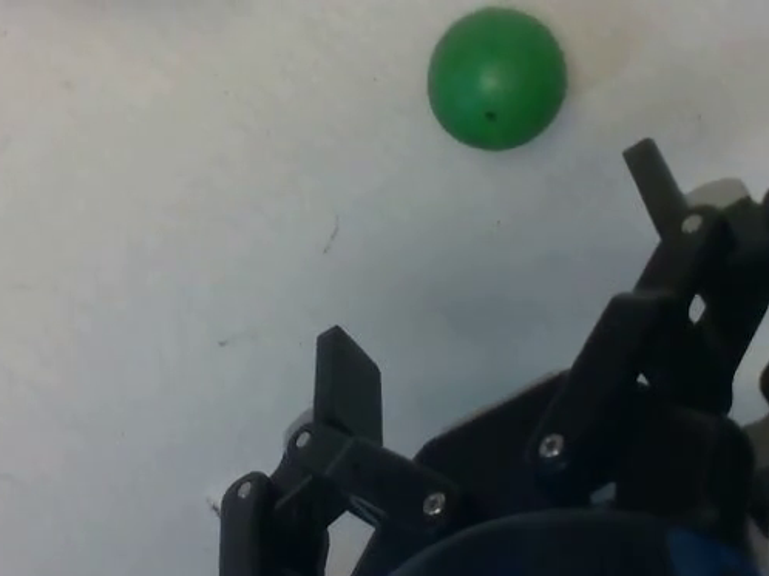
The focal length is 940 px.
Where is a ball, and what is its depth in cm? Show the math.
Location: (496, 77)
Endpoints: (428, 78), (567, 78)
Size in the image = 567 - 428 = 139 px
True size ~ 4.4 cm
Distance = focal length * true size / size in the image = 940 * 4.4 / 139 = 29.8 cm
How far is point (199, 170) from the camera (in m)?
0.358
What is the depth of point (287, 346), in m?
0.412
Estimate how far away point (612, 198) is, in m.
0.354
